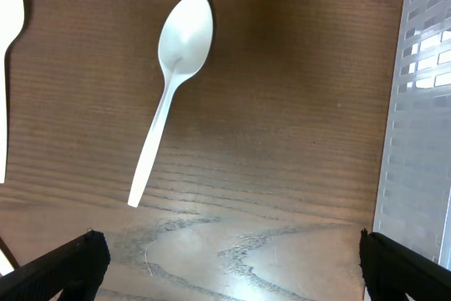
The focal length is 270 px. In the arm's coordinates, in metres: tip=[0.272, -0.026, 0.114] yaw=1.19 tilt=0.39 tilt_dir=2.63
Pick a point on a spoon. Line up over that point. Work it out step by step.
Spoon: at (184, 41)
Spot straight below the gripper: (221, 181)
Gap right in the image ≈ -0.028 m
Gap up in the image ≈ 0.108 m
Image right, in the arm's axes = (cos(yaw), sin(yaw)) = (cos(1.19), sin(1.19)) = (0.372, 0.928)
Image up, in the arm's axes = (-sin(yaw), cos(yaw)) = (-0.928, 0.372)
Move = gap right × image right + gap up × image up = -0.028 × (0.372, 0.928) + 0.108 × (-0.928, 0.372) = (-0.111, 0.014) m
Goal = tip + move = (0.272, -0.026) + (-0.111, 0.014) = (0.161, -0.012) m
Length of the move = √((-0.111)² + 0.014²) = 0.112 m
Lined up before the move (within 0.02 m)? 0.112 ≥ 0.02, so no
